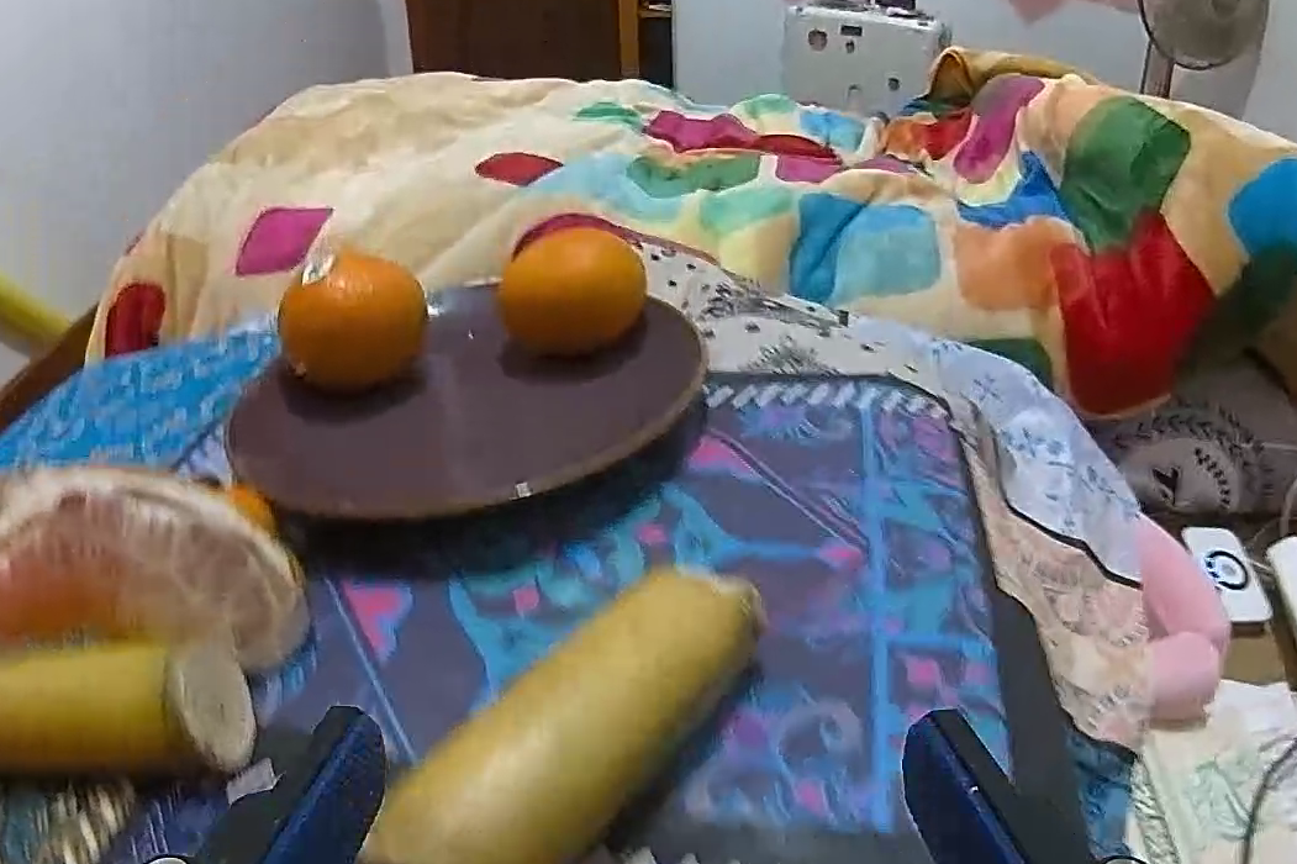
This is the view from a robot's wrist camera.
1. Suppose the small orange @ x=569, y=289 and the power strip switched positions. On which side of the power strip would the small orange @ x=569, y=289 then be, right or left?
Right.
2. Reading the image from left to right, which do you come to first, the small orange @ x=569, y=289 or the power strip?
The small orange.
